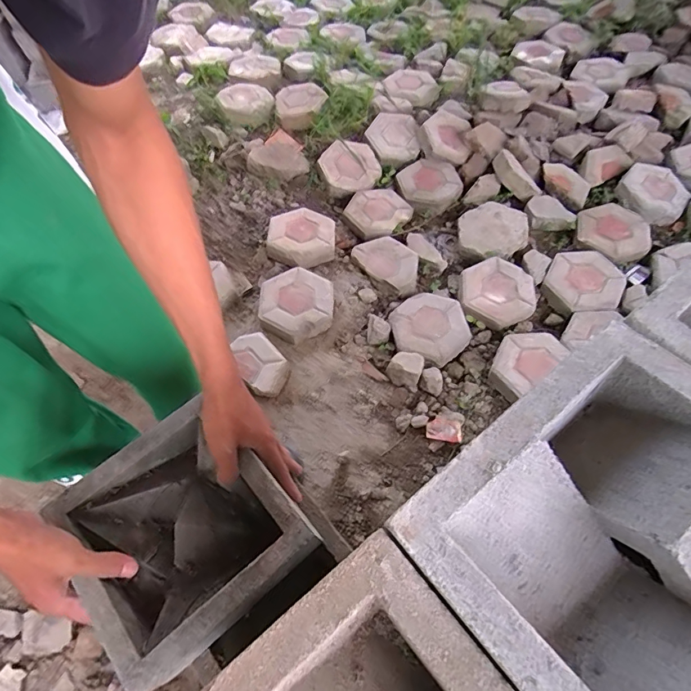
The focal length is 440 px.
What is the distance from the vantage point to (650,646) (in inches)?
8.99

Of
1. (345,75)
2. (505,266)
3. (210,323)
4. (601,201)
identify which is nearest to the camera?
(210,323)

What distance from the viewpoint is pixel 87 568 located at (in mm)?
397

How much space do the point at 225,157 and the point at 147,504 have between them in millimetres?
1272

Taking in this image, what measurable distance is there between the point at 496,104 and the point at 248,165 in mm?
858

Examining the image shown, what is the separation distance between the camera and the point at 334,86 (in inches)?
58.82

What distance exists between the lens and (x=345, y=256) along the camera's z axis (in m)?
1.303

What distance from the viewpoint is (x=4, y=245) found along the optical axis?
44.5 cm

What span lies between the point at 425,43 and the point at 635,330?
1795 millimetres

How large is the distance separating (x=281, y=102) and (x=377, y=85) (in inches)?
13.83

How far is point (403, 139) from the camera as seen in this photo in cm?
144.9

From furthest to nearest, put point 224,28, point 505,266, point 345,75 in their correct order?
point 224,28 → point 345,75 → point 505,266

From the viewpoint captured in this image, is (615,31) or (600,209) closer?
(600,209)

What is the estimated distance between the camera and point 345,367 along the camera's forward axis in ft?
3.747

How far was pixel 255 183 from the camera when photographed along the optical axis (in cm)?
143.0

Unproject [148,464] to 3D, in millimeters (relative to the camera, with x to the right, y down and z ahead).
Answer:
(-215, 130, 481)

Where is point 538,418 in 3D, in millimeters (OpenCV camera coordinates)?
(113, 43, 257)

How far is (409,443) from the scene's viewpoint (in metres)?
1.047

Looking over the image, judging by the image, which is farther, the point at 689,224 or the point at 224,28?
the point at 224,28

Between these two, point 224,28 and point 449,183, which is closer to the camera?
point 449,183

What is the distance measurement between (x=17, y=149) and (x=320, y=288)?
31.40 inches

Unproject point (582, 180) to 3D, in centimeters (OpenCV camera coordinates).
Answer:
(73.8, -51.2, 136.6)

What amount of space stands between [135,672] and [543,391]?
1.341 feet
